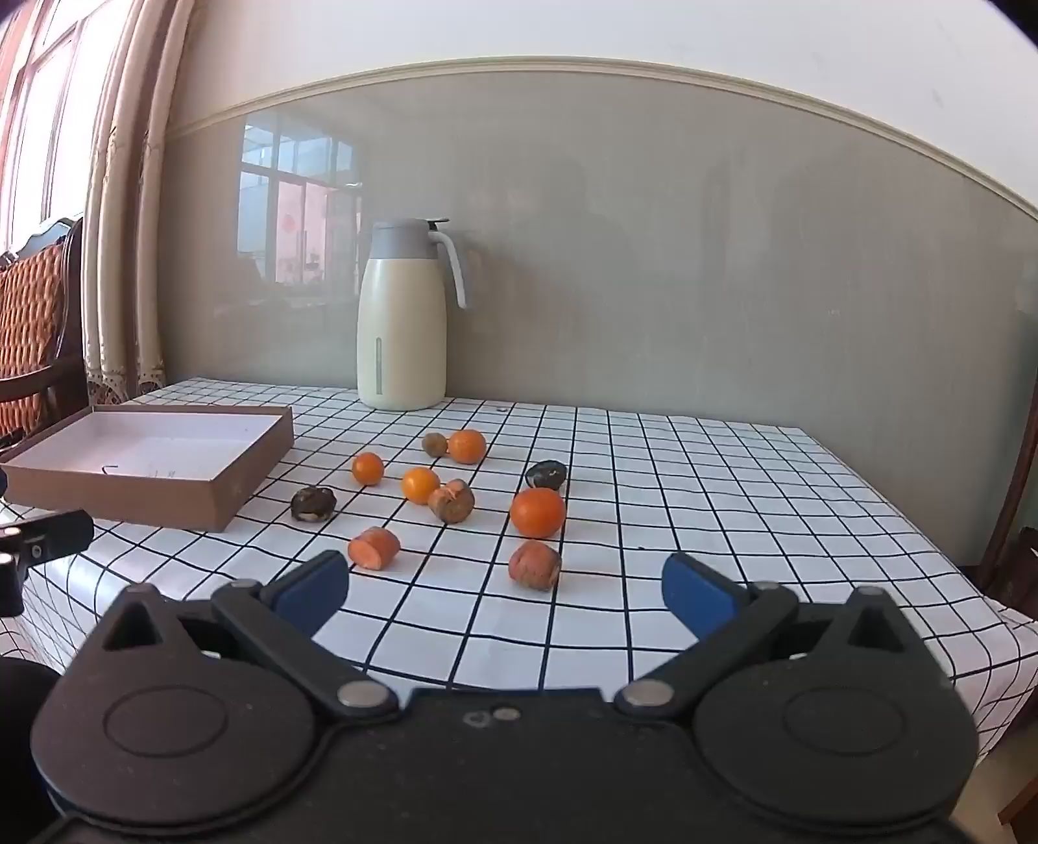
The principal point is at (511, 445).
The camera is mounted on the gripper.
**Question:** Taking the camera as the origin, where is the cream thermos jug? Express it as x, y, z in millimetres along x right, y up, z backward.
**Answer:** (-145, 169, -646)

